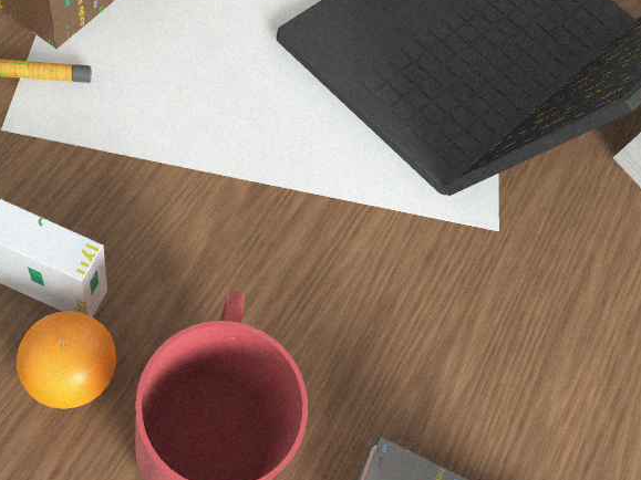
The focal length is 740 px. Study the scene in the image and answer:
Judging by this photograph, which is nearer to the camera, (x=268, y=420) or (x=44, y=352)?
(x=44, y=352)

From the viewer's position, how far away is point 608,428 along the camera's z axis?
55.9 cm

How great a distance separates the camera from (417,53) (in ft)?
2.159

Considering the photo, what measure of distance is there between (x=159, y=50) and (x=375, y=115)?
0.190 metres

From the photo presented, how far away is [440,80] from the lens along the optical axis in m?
0.650

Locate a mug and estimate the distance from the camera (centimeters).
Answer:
[218,409], 49.5 centimeters

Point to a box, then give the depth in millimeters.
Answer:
(43, 259), 434 millimeters

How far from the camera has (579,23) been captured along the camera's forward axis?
72.0 centimetres

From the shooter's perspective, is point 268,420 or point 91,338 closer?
point 91,338

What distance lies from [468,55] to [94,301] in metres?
0.395

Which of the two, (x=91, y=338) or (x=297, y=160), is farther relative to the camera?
(x=297, y=160)

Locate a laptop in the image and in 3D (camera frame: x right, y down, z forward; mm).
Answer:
[494,59], at (156, -163, 675)

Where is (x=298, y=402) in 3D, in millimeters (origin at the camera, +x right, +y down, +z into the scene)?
(-12, 89, 408)

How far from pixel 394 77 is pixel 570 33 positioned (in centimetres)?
19.3

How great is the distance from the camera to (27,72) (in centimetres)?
56.4

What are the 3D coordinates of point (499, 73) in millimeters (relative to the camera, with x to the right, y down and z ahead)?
(159, -149, 670)

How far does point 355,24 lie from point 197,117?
0.173m

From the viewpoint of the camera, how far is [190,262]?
540 millimetres

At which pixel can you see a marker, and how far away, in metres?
(1, 68), 0.559 metres

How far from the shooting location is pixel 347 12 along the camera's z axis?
0.662m

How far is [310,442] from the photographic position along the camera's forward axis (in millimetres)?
504
